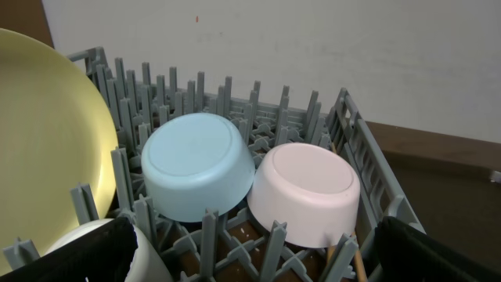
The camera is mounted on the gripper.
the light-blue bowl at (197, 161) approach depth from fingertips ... 13 centimetres
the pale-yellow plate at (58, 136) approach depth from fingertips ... 14 centimetres
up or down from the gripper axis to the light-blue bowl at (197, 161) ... down
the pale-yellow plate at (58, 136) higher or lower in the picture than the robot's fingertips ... higher
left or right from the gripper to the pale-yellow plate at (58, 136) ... left
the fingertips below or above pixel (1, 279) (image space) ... above
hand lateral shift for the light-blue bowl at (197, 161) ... left 5 centimetres
